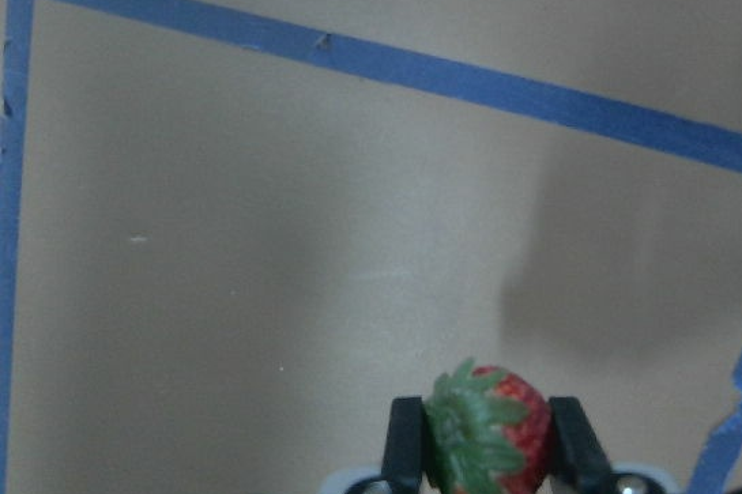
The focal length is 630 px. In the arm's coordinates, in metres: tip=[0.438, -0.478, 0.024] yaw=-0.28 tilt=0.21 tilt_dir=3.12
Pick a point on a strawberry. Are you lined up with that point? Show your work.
Strawberry: at (488, 418)
Spot straight below the gripper: (485, 437)
Gap right in the picture ≈ 0.005 m
Gap up in the picture ≈ 0.018 m
Picture right, in the arm's axes = (cos(yaw), sin(yaw)) = (cos(-0.28), sin(-0.28)) = (0.961, -0.276)
Picture up, in the arm's axes = (-sin(yaw), cos(yaw)) = (0.276, 0.961)
Move = gap right * picture right + gap up * picture up = 0.005 * (0.961, -0.276) + 0.018 * (0.276, 0.961) = (0.010, 0.016) m
Goal = tip + move = (0.438, -0.478) + (0.010, 0.016) = (0.448, -0.462) m
Length of the move = sqrt(0.010^2 + 0.016^2) = 0.019 m
Lined up (within 0.02 m)? 0.019 < 0.02, so yes
